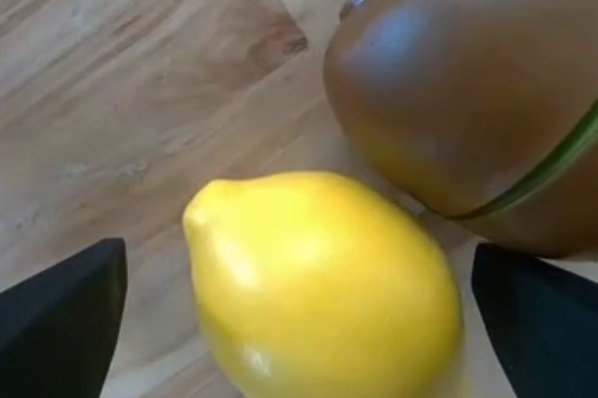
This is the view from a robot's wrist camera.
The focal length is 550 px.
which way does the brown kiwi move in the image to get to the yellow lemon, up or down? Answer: down
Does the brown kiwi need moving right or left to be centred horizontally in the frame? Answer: left
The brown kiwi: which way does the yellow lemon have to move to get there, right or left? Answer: right
